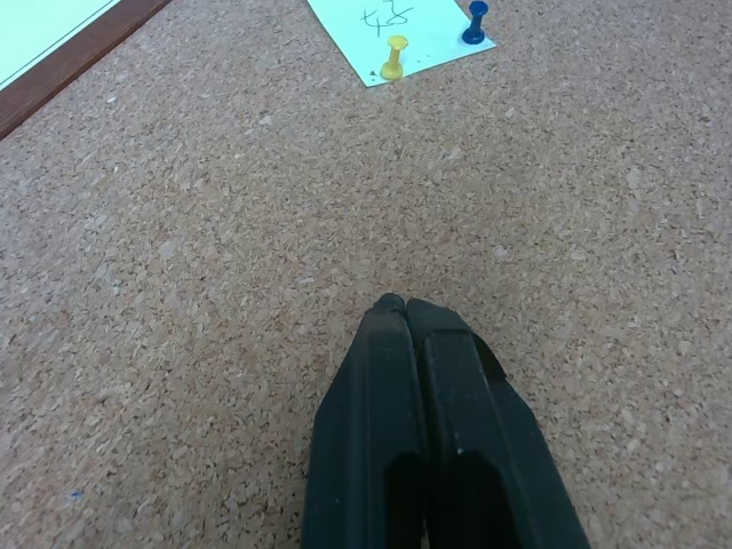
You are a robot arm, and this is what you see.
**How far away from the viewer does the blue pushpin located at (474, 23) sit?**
Estimated at 15.5 centimetres.

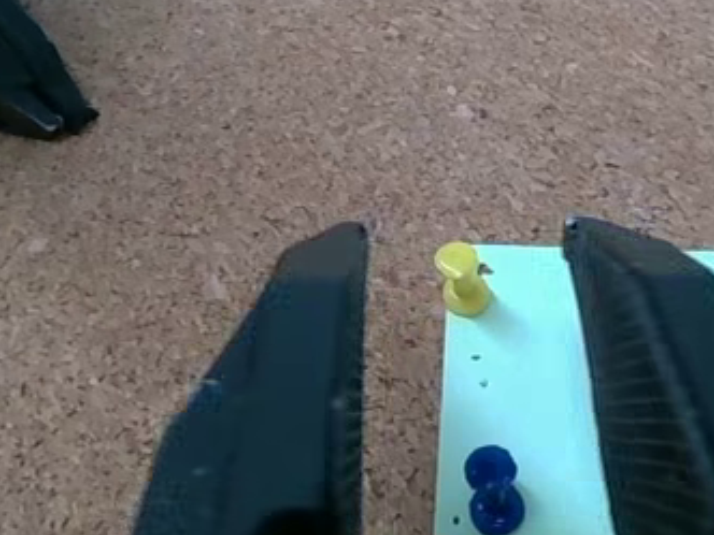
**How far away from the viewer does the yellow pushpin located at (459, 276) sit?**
Estimated at 13.0 centimetres.

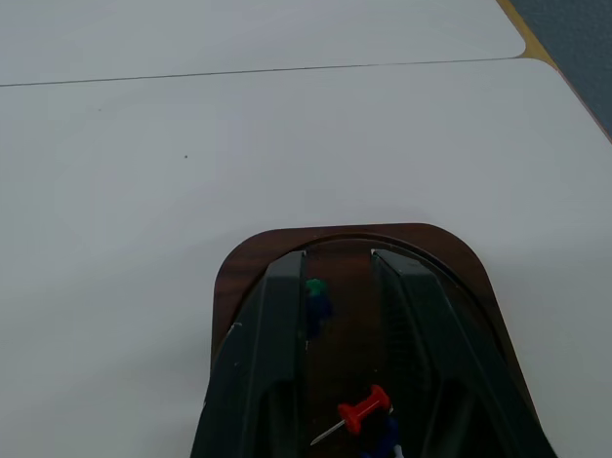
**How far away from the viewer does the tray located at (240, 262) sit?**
Estimated at 15.1 centimetres.

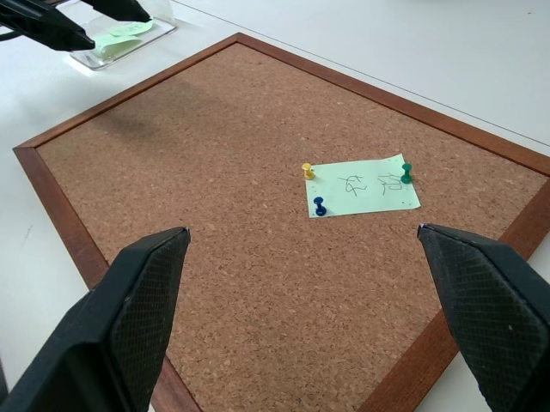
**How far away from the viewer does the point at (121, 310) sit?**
Estimated at 6.2 centimetres.

